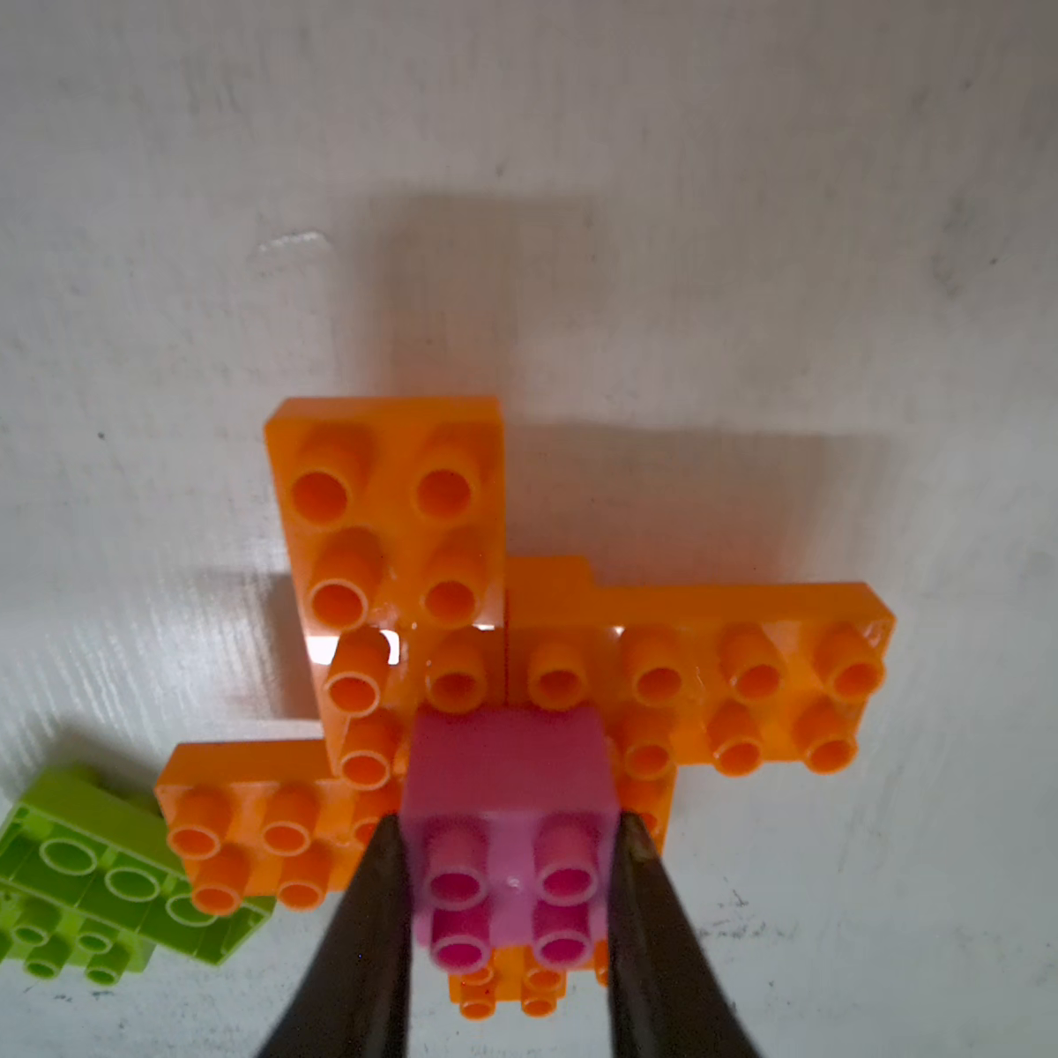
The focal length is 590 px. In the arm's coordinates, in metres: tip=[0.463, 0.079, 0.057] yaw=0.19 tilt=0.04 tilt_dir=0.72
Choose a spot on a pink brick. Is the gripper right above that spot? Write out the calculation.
Pink brick: at (510, 760)
Where the gripper would land: (512, 856)
Gap right in the picture: about 0.000 m
Gap up in the picture: about 0.014 m
Picture right, in the arm's axes = (cos(yaw), sin(yaw)) = (cos(0.19), sin(0.19)) = (0.982, 0.189)
Picture up, in the arm's axes = (-sin(yaw), cos(yaw)) = (-0.189, 0.982)
Move = gap right * picture right + gap up * picture up = 0.000 * (0.982, 0.189) + 0.014 * (-0.189, 0.982) = (-0.003, 0.014) m
Target = tip + move = (0.463, 0.079) + (-0.003, 0.014) = (0.460, 0.093) m
Distance to move = sqrt((-0.003)^2 + 0.014^2) = 0.014 m
Lined up (within 0.02 m)? 0.014 < 0.02, so yes
